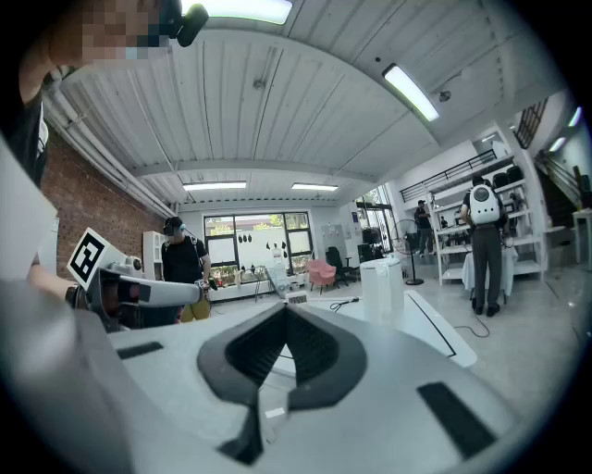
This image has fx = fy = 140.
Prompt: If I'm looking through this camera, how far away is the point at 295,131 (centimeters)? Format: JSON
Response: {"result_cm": 182.4}

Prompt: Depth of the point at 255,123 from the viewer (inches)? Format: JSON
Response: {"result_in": 62.0}

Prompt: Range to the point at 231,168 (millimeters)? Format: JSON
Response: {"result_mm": 2194}

